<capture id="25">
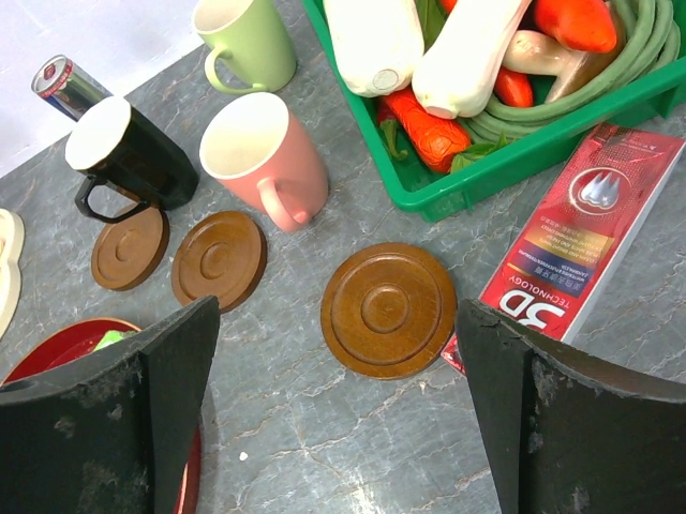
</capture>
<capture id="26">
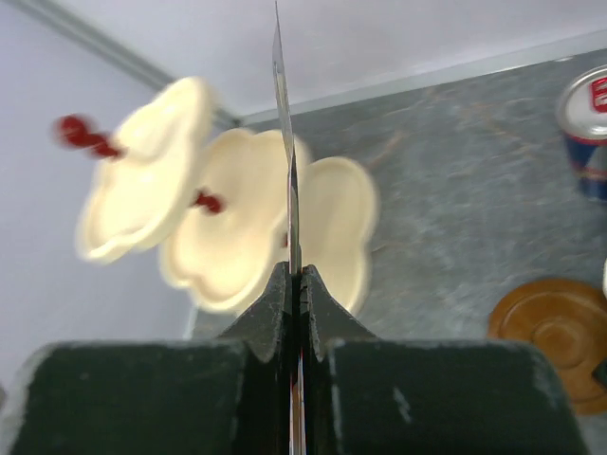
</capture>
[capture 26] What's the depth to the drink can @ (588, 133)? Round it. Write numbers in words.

twenty-four centimetres

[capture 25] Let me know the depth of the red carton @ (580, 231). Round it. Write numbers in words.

twenty-six centimetres

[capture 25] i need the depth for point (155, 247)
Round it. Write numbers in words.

forty-six centimetres

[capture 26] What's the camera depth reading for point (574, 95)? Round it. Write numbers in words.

twenty-five centimetres

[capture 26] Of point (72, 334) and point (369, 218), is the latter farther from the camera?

no

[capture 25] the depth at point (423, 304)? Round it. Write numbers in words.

thirty-two centimetres

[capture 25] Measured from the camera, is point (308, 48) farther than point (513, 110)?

yes

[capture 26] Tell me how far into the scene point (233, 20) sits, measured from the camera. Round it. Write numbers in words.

forty-nine centimetres

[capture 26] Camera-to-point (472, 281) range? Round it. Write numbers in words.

thirty-eight centimetres

